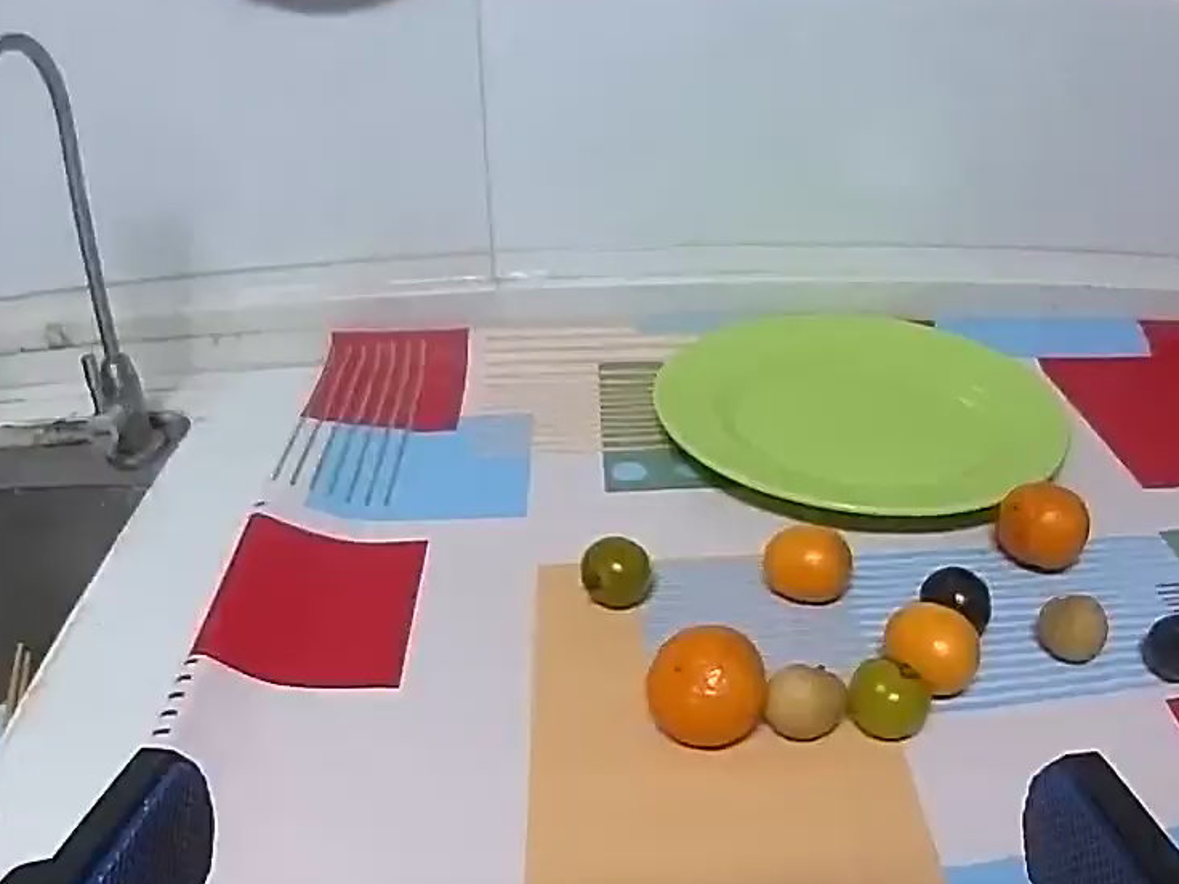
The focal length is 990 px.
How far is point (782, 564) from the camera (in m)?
0.384
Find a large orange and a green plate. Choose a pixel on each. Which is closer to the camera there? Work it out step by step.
Large orange: at (705, 681), depth ≈ 31.2 cm
Green plate: at (838, 413), depth ≈ 51.9 cm
Compare the depths: 31.2 < 51.9
Closer to the camera: large orange
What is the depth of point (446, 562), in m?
0.419
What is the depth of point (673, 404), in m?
0.502
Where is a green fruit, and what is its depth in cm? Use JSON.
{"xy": [615, 574], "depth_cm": 38.2}
